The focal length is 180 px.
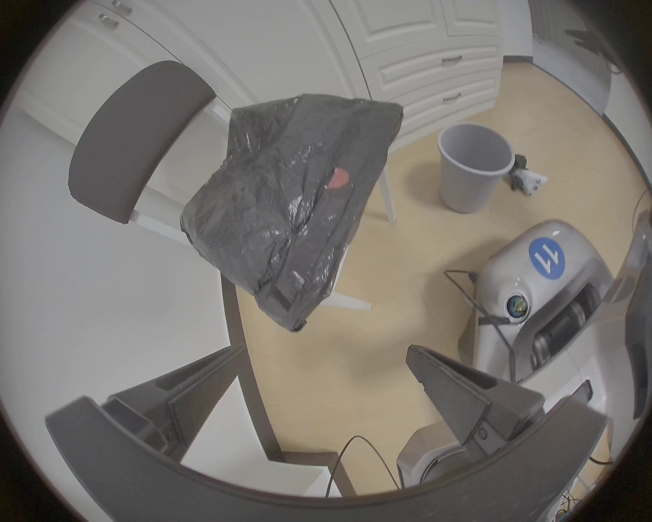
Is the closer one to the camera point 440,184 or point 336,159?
point 336,159

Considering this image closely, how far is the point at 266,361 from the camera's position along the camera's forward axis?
70.3cm

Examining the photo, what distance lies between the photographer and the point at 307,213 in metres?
0.199

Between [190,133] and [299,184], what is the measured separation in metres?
0.496

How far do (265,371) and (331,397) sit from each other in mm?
325

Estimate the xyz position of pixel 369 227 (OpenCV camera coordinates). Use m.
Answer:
(0.173, -0.137, 0.670)

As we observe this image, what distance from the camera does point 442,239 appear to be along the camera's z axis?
53.6 cm

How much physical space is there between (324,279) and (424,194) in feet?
2.114

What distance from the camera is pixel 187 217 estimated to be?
30.7cm

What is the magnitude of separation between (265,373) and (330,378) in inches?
12.58

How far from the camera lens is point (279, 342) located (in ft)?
2.297

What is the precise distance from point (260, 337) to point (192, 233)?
62.5cm

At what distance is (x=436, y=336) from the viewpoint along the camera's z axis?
0.470m

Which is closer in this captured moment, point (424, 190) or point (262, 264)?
point (262, 264)

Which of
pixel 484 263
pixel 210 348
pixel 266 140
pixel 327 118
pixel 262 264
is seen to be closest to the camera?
pixel 262 264

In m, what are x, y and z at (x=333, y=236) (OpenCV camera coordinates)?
(0.009, -0.027, 0.181)

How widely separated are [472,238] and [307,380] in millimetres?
792

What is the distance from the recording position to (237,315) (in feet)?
2.720

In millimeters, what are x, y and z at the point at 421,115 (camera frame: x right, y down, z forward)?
(412, -627, 552)

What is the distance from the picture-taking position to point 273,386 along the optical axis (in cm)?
65.2

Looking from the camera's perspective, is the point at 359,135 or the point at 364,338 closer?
the point at 359,135

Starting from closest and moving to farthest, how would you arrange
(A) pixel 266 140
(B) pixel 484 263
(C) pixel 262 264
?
1. (C) pixel 262 264
2. (A) pixel 266 140
3. (B) pixel 484 263

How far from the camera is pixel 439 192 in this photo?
57.7cm
